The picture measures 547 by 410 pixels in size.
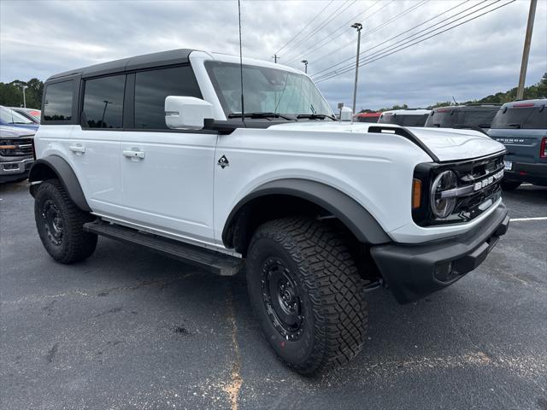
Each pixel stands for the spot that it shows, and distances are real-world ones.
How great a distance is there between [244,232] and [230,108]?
915mm

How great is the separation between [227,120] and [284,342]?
1.52 m

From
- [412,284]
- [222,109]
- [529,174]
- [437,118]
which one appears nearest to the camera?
[412,284]

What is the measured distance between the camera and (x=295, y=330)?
2484 millimetres

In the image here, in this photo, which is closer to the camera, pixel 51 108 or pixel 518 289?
pixel 518 289

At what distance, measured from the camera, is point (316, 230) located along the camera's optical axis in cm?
232

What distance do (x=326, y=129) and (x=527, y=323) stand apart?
2.18 m

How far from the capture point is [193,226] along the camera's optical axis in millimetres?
2979

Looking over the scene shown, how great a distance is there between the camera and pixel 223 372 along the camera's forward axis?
2.47 m

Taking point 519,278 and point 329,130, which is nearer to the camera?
point 329,130

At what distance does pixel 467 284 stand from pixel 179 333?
2.64 meters

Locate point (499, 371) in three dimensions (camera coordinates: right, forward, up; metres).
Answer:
(1.39, 2.44, -1.03)

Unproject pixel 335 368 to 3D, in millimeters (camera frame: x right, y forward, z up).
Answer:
(368, 2365, -973)

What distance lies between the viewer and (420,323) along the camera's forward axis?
9.91ft

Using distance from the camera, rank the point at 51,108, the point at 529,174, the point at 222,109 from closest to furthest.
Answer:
the point at 222,109
the point at 51,108
the point at 529,174

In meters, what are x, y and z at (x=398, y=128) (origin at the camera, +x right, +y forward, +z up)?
(0.65, 2.05, 0.39)

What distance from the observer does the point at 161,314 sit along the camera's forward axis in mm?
3203

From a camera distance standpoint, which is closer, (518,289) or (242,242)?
(242,242)

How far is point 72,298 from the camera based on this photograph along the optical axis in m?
3.52

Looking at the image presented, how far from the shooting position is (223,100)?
2893mm

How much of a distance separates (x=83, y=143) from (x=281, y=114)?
2.04 meters

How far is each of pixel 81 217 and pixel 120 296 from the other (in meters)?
1.06

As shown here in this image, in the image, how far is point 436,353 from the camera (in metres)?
2.64
